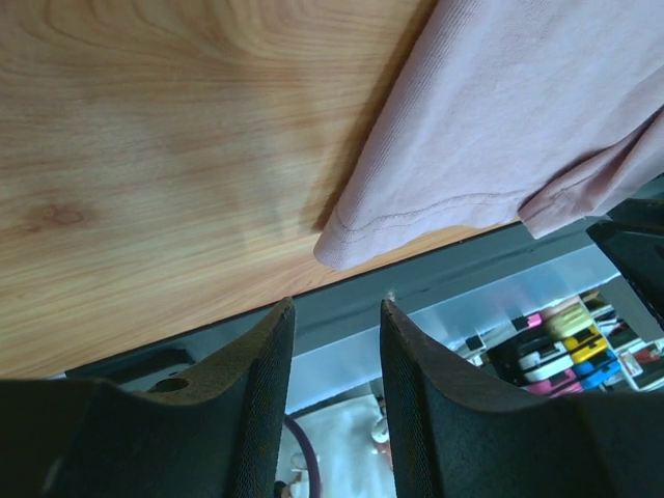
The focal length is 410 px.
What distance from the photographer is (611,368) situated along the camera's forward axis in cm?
377.5

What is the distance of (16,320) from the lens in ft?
0.46

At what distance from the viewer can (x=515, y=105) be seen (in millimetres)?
143

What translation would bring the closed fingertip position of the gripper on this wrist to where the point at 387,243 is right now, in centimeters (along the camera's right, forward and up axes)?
(2.2, 2.4, 2.4)

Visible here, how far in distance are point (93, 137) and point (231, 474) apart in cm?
7.6

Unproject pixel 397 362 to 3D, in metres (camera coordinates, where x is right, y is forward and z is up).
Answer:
(0.015, 0.100, -0.027)

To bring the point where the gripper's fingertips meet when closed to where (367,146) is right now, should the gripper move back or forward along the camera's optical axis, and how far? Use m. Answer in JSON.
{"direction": "back", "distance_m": 0.024}

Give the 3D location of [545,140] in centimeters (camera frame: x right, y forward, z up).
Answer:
(8.9, 17.3, 4.8)

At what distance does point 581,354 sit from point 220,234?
4506 mm

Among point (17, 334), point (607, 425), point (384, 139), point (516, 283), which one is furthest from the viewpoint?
point (516, 283)

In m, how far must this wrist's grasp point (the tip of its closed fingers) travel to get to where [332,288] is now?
0.09

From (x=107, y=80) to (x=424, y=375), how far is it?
0.09 meters

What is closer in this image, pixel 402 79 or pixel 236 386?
pixel 236 386

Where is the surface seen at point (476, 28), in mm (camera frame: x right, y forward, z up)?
(34, 99, 55)

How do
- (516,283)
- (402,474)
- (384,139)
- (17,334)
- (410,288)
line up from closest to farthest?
(402,474) → (384,139) → (17,334) → (410,288) → (516,283)

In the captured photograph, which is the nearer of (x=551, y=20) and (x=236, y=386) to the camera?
(x=236, y=386)

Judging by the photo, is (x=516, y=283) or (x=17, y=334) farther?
(x=516, y=283)

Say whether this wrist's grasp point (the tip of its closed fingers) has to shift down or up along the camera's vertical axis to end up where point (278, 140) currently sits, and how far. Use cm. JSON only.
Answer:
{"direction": "up", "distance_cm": 5.1}

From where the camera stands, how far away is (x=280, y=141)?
0.11 meters

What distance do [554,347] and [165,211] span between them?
175.01 inches

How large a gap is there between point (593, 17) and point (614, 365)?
4596mm

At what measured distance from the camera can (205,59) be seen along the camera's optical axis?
83 mm

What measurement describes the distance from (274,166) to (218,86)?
0.114ft

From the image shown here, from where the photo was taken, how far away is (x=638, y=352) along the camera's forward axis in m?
3.80

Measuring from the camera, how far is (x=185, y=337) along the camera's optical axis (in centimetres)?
21.1

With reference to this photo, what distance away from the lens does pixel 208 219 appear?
0.13 m

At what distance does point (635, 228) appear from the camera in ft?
0.77
